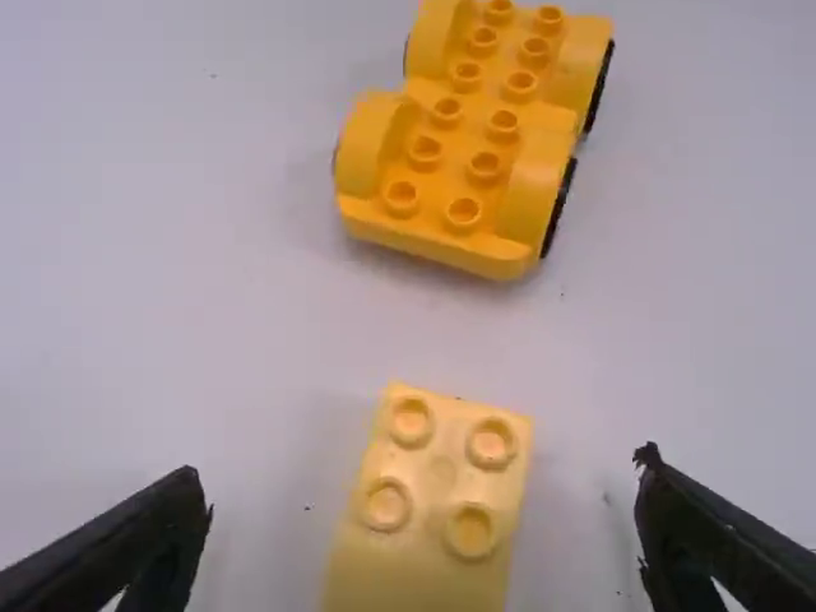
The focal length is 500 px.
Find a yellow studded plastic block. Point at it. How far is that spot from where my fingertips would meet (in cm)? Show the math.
Where the fingertips would meet: pixel (421, 491), depth ≈ 9.5 cm
Yellow studded plastic block: pixel (423, 545), depth ≈ 8.3 cm
Ahead = object depth − fingertip depth = 8.3 − 9.5 = -1.2 cm
Right of the fingertips ≈ 0.0 cm
Down from the fingertips ≈ 0.5 cm
Total distance = √(ahead² + right² + down²) = √((-1.2)² + 0.0² + 0.5²) = 1.3 cm
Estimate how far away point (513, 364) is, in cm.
12.6
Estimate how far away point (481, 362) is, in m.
0.127
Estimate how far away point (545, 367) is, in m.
0.126
